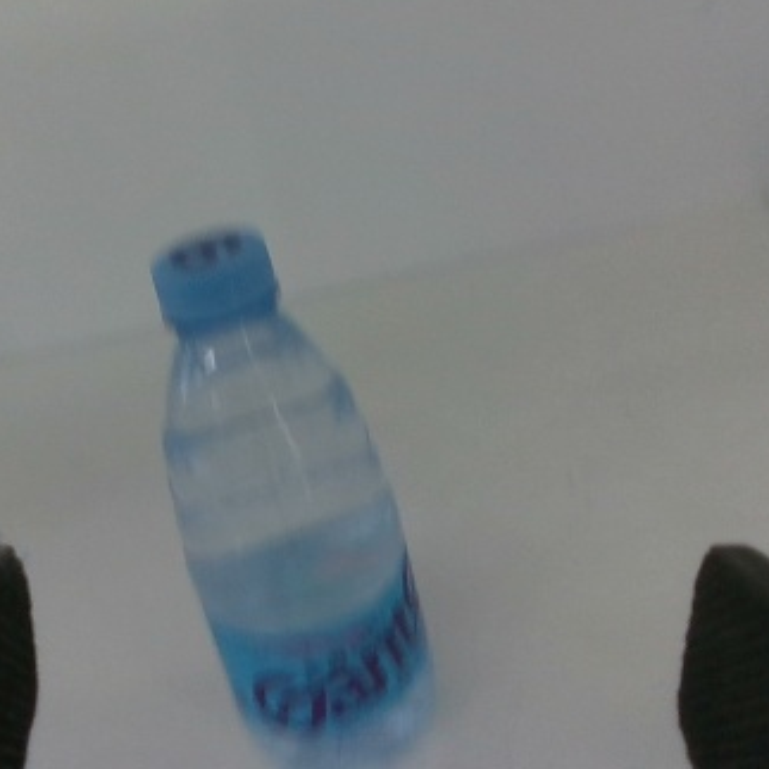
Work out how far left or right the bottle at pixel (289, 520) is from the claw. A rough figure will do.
The arm's lateral step to align the jaws with the bottle at pixel (289, 520) is 0.01 m left.
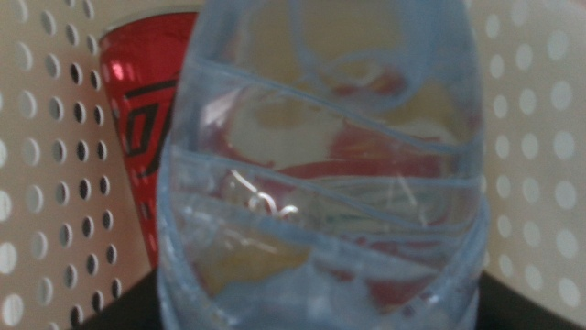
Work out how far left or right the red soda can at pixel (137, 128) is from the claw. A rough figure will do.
The arm's lateral step to align the jaws with the red soda can at pixel (137, 128) is 0.07 m left.
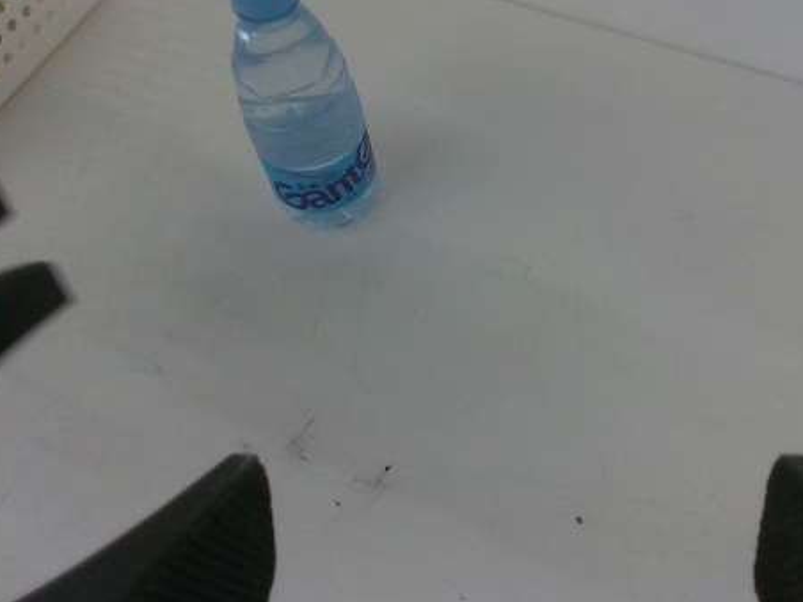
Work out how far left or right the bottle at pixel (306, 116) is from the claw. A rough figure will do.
The arm's lateral step to align the jaws with the bottle at pixel (306, 116) is 0.09 m left.
